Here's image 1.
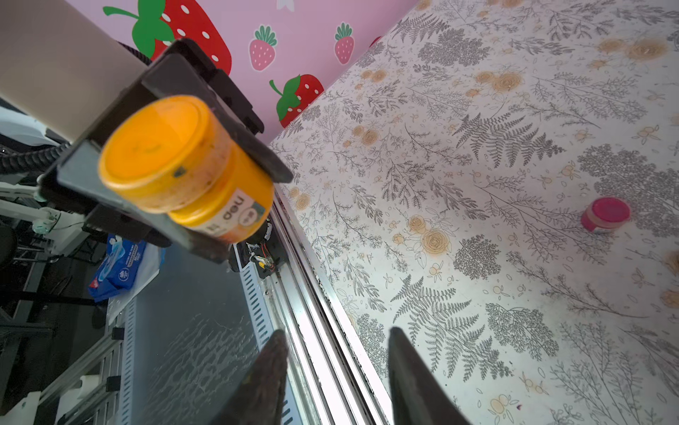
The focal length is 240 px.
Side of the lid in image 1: left.
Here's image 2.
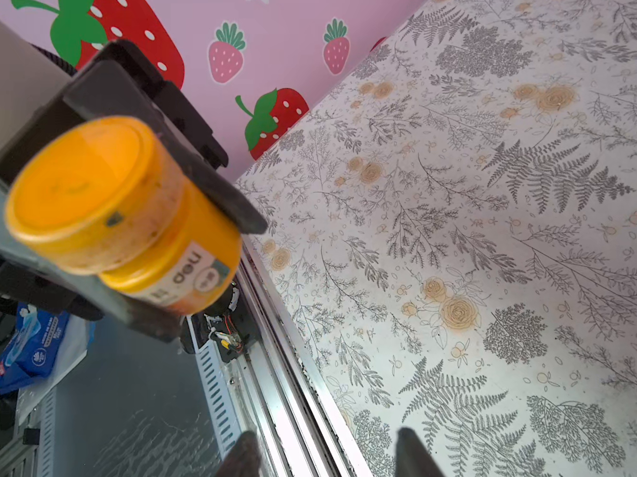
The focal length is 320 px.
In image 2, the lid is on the left.
